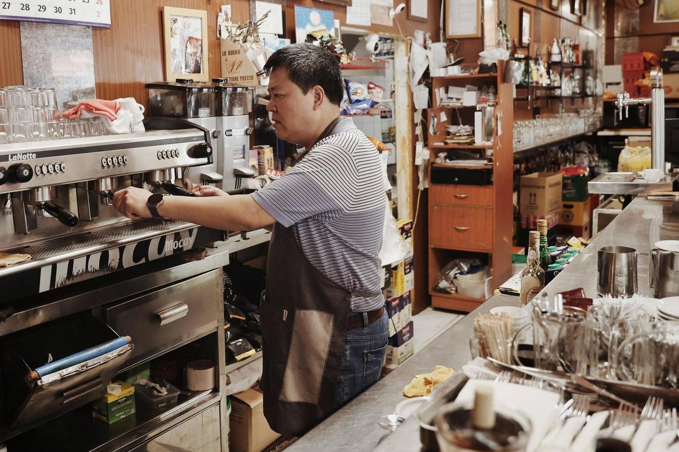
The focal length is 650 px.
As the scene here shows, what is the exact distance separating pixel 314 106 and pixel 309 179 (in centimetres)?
29

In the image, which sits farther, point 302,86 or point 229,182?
point 229,182

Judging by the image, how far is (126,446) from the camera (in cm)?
221

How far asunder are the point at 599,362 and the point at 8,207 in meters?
1.60

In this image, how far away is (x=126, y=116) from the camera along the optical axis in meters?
2.30

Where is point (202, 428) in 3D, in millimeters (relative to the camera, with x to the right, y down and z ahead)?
(-541, 793, 2548)

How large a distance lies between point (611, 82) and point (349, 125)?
955 centimetres

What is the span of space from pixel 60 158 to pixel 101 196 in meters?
0.28

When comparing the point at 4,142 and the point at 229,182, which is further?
the point at 229,182

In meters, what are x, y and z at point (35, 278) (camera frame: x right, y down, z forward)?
(-0.84, 0.15, 1.75)

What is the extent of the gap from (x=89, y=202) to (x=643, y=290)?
169 cm

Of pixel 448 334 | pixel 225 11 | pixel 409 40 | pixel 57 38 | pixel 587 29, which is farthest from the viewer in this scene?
pixel 587 29

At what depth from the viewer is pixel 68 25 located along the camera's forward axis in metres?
2.42

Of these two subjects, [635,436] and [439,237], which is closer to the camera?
[635,436]

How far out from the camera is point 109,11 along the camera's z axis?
255cm

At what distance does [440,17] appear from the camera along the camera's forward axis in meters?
5.36

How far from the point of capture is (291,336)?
1968mm

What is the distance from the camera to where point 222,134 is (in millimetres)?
2584

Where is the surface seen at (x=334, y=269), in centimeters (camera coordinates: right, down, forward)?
(-2, 13, 194)

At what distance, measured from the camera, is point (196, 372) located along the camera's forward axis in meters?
2.58

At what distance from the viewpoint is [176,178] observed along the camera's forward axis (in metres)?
2.35

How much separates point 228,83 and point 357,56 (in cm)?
193

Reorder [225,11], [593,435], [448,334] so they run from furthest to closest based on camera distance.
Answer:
1. [225,11]
2. [448,334]
3. [593,435]
